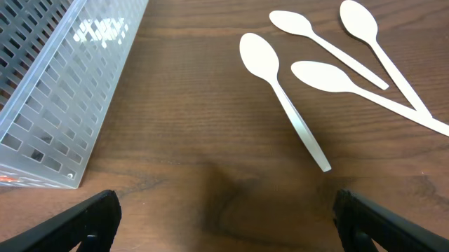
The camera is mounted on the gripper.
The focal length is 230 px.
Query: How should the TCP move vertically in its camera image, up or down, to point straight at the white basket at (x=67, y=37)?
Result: Camera frame says up.
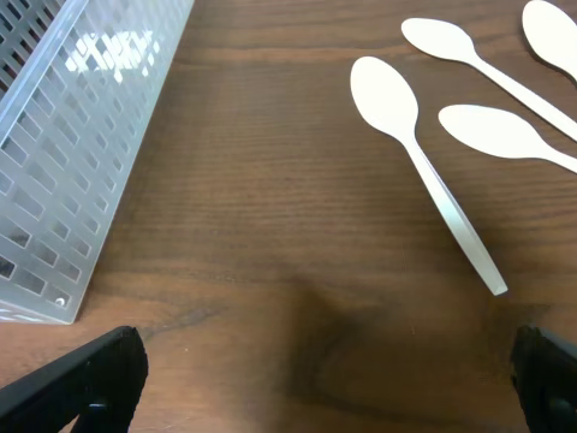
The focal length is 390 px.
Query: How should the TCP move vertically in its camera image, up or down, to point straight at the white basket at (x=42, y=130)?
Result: Camera frame says up.
